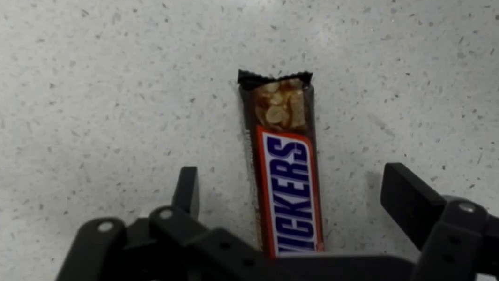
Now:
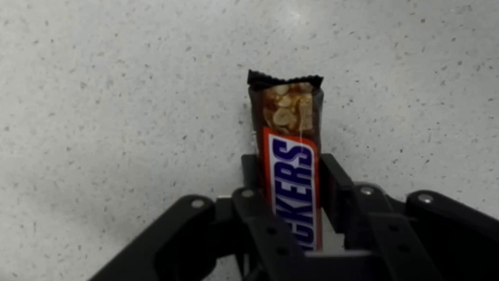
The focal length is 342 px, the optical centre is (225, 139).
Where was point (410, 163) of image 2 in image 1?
[451, 184]
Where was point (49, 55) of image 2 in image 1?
out of view
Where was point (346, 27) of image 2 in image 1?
[409, 7]
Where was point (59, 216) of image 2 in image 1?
[24, 165]
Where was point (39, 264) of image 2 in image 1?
out of view
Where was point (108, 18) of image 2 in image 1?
out of view
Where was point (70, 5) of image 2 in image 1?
out of view
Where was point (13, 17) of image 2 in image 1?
out of view
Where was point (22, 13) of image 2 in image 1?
out of view
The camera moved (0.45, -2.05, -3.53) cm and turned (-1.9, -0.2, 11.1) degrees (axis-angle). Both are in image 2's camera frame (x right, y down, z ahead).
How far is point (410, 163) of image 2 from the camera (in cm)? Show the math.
Match in image 1: (451, 184)
Lens distortion: small
With the camera's turn undone = (451, 184) rotated by (1.9, 0.2, -11.1) degrees = (456, 128)
Shift in x = 456 - 410 = 46 px
Pixels from centre = 456 - 225 = 231 px
Depth = (focal length * move right - pixels from centre * move ahead) / shift = (342 * 0.45 - 231 * (-3.53)) / 46 = (153.9 - (-815.43)) / 46 = 969.33 / 46 = 21.1 cm
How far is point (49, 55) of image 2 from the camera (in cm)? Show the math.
Match in image 1: out of view, so can't triangulate
Depth by eye: about 19.2 cm
